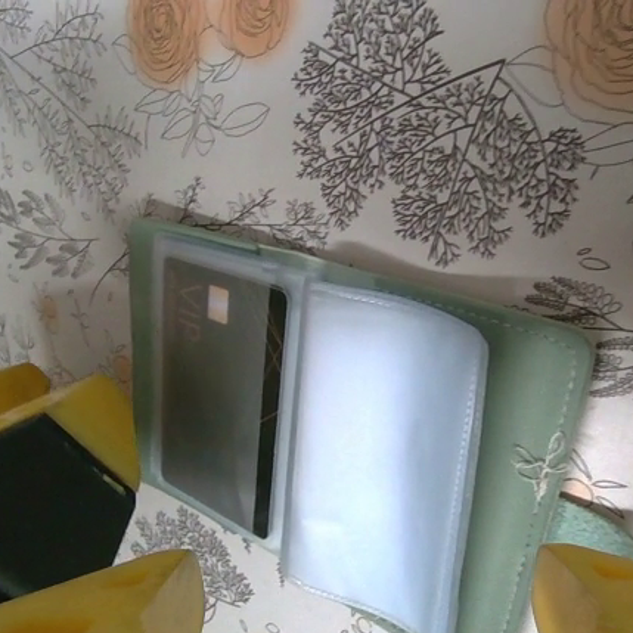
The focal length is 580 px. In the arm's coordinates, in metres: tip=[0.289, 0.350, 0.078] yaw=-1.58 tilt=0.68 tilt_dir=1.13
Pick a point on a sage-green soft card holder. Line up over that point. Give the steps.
Sage-green soft card holder: at (539, 357)
Spot straight below the gripper: (516, 460)
Offset right in the picture ≈ 0.006 m
Offset up in the picture ≈ 0.026 m
Picture right, in the arm's axes = (cos(yaw), sin(yaw)) = (cos(-1.58), sin(-1.58)) = (-0.009, -1.000)
Picture up, in the arm's axes = (-sin(yaw), cos(yaw)) = (1.000, -0.009)
Move = offset right × picture right + offset up × picture up = 0.006 × (-0.009, -1.000) + 0.026 × (1.000, -0.009) = (0.026, -0.006) m
Goal = tip + move = (0.289, 0.350) + (0.026, -0.006) = (0.315, 0.344) m
Length of the move = √(0.026² + (-0.006)²) = 0.027 m
Lined up before the move (within 0.02 m)? 0.027 ≥ 0.02, so no
